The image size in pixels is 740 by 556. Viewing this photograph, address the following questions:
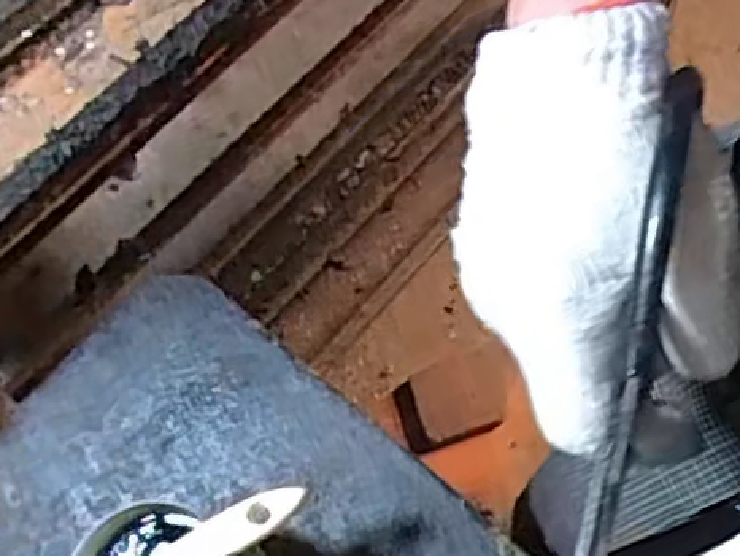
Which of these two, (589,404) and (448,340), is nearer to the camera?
(589,404)

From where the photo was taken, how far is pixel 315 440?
602 millimetres

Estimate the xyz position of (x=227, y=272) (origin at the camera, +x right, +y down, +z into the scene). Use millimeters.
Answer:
(-184, -8, 1267)

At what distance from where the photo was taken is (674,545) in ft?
0.910

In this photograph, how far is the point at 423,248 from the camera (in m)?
1.246

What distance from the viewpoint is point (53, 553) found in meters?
0.596

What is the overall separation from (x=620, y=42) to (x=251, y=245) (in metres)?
1.042

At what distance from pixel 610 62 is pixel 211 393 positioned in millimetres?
419

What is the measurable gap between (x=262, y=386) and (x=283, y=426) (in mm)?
30

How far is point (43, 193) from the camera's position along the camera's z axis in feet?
1.827

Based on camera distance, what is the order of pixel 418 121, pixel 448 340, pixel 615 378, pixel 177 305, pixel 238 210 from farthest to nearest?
pixel 448 340
pixel 238 210
pixel 418 121
pixel 177 305
pixel 615 378

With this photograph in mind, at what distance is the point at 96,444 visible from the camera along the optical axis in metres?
0.621

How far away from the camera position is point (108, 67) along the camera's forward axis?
24.21 inches

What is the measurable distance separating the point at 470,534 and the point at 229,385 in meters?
0.181

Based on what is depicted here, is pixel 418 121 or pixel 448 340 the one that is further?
pixel 448 340

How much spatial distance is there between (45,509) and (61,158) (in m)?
0.220

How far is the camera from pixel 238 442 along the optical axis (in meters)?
0.608

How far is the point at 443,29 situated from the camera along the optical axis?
132.9 cm

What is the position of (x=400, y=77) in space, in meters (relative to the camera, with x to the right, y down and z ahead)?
(0.045, -0.281, 1.314)

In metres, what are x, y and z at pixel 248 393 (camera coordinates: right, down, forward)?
(-0.077, 0.074, 0.619)

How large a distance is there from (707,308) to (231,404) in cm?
40.3

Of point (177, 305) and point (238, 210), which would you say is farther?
point (238, 210)

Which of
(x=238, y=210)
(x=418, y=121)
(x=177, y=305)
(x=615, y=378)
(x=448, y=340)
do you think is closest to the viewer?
(x=615, y=378)
